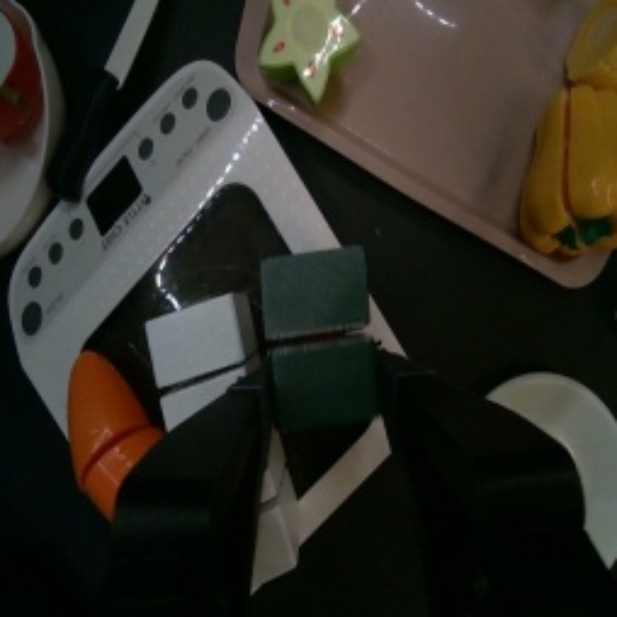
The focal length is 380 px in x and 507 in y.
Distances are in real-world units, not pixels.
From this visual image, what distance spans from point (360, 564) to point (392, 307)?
4.14 inches

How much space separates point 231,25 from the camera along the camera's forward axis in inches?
7.90

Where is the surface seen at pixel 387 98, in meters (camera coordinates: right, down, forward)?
(0.042, -0.083, 0.201)

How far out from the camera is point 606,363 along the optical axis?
0.198m

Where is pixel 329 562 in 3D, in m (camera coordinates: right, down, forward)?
(0.011, 0.103, 0.203)

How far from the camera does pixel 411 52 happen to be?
199 mm

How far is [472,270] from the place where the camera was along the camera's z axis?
0.201 metres

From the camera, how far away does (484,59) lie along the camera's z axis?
0.198 metres

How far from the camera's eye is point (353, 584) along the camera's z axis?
0.667ft

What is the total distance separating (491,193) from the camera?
0.200 meters

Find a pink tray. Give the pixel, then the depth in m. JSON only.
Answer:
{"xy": [460, 176], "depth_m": 0.201}

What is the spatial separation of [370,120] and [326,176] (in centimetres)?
3.2

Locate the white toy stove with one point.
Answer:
(144, 180)

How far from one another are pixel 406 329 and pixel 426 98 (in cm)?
9.2

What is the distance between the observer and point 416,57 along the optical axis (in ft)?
0.654

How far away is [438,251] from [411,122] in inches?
2.09
